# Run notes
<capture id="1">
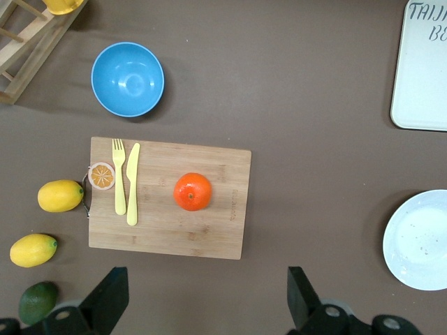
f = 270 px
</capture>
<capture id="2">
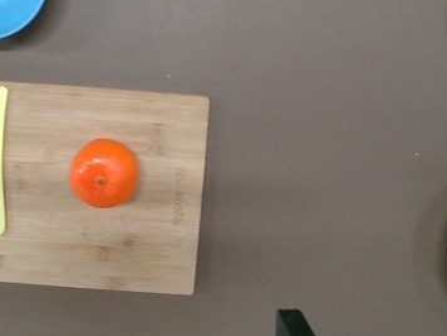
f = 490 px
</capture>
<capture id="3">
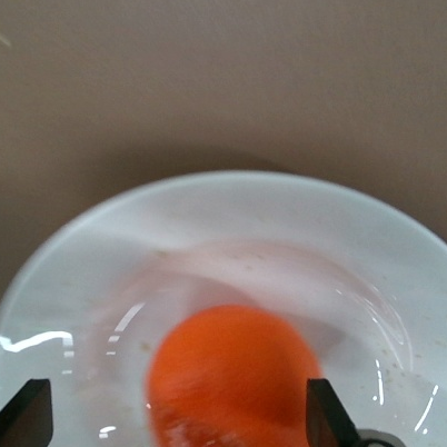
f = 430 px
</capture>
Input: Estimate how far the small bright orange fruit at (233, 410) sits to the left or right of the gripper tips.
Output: right by 0.8 in
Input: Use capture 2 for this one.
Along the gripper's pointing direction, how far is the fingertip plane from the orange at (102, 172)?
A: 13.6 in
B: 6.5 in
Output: A
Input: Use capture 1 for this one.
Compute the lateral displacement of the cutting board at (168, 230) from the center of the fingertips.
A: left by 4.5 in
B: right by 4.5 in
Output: A
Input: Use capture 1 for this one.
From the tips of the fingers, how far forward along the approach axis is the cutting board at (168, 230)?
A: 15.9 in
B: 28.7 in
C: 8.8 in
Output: A
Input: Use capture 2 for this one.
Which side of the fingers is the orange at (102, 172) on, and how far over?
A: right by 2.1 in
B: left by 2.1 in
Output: B
